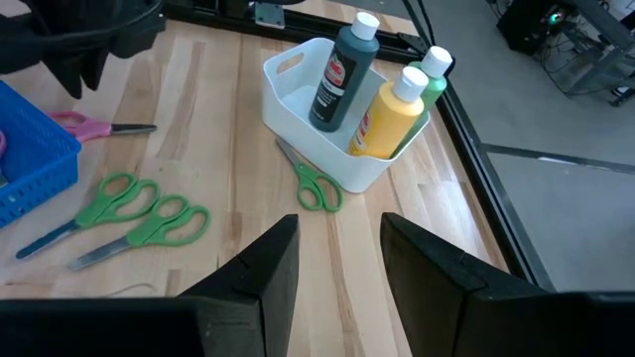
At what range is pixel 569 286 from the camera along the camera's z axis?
5.180 feet

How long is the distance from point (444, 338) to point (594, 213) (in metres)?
2.54

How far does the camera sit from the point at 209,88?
1.485 ft

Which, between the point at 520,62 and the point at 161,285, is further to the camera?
the point at 520,62

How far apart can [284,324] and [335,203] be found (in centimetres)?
32.0

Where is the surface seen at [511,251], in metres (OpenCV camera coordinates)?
(0.258, 0.094, 0.421)

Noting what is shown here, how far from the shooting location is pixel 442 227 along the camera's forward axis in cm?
42.6

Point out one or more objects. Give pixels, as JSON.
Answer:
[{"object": "white bin", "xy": [297, 104]}]

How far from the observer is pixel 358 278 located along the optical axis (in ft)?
1.15

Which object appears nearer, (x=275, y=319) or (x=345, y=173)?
(x=275, y=319)

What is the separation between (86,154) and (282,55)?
25.0 centimetres

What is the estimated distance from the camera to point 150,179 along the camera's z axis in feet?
1.14

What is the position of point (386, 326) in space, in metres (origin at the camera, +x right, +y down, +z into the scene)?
(0.073, 0.150, 0.329)

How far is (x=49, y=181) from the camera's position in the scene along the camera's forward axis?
0.945ft

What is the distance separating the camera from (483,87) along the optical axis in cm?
248.9

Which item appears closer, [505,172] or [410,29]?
[410,29]

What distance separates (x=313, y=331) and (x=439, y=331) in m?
0.26

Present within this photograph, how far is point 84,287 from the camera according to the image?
0.902 feet
